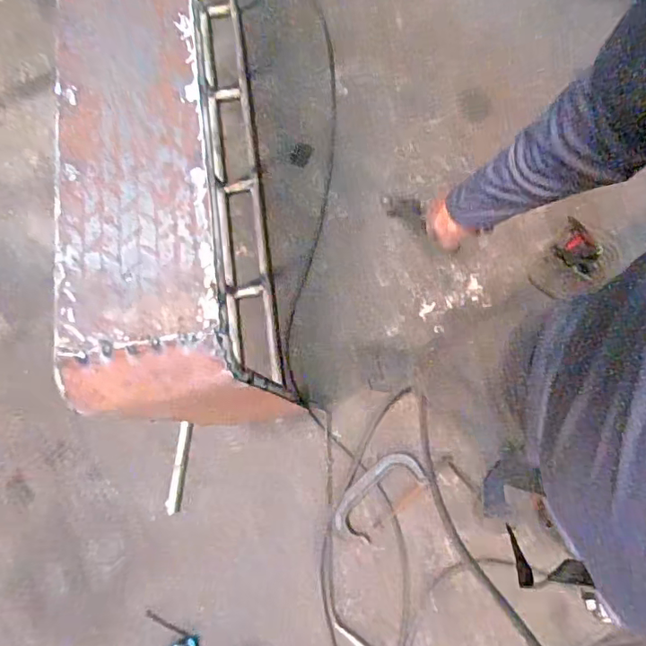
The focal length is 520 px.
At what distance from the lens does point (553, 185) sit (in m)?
0.51

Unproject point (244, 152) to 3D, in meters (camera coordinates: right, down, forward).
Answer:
(-0.229, -0.506, 1.510)

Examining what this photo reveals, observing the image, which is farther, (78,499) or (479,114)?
(479,114)

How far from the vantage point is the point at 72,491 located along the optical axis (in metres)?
1.45

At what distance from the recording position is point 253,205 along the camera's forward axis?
1.52 meters

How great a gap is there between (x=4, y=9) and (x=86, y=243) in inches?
63.65

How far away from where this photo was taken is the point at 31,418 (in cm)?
150.6

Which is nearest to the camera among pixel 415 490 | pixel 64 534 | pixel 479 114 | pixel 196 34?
pixel 196 34

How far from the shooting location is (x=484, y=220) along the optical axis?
2.064 feet

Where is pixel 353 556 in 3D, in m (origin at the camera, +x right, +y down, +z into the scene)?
(0.079, 0.551, 1.304)

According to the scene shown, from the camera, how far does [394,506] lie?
1.30 meters

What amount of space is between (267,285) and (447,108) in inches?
31.09

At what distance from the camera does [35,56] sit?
172.7 centimetres

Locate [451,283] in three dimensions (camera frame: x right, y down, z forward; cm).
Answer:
(36.1, -11.0, 142.4)

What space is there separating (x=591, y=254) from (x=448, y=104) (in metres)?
0.67

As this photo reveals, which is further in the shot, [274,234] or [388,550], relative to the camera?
[274,234]

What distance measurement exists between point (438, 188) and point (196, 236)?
102.7 centimetres

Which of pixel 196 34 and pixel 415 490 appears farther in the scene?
pixel 415 490

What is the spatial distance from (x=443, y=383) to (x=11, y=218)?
1367mm

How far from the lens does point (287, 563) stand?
1.31 metres

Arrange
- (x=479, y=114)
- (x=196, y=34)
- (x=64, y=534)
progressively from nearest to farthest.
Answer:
(x=196, y=34)
(x=64, y=534)
(x=479, y=114)

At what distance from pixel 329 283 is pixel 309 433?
1.351 ft

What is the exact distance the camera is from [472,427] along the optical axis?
132.5 centimetres
